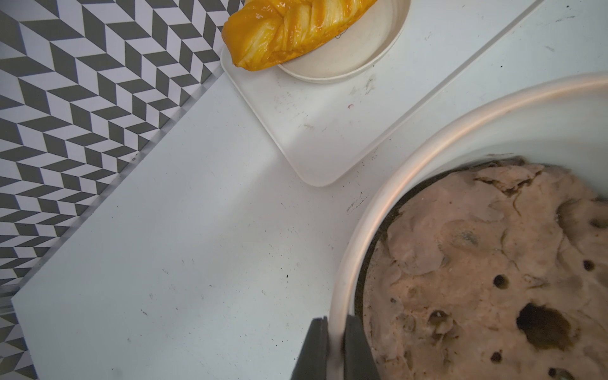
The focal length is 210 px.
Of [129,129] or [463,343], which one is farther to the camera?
[129,129]

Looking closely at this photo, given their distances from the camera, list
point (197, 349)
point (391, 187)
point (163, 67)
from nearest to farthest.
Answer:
point (391, 187), point (197, 349), point (163, 67)

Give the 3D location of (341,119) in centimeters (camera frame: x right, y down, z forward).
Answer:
(2.8, -9.4, 26.2)

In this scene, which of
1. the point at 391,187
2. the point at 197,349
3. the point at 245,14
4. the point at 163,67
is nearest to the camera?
the point at 391,187

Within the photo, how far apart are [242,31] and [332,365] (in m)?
0.302

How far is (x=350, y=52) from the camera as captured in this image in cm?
27.0

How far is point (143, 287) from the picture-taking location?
301mm

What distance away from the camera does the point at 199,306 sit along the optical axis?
0.908 feet

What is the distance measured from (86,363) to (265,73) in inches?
18.34

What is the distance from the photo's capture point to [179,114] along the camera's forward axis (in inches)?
13.18

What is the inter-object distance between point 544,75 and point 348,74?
0.685ft

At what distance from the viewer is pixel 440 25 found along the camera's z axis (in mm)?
257

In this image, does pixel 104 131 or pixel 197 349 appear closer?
pixel 197 349

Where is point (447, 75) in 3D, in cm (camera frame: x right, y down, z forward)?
(15.0, -13.7, 24.8)

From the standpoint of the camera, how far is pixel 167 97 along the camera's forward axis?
1.083 feet

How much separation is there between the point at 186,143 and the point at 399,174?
33.6cm

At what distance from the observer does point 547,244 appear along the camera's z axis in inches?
4.36

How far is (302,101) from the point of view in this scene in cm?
27.8

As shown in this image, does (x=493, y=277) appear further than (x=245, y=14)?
No

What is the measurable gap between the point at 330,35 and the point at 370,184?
0.174 metres

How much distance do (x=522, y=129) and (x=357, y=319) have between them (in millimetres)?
110

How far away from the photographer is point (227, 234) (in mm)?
280

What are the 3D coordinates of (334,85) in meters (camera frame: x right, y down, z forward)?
(0.020, -0.138, 0.271)
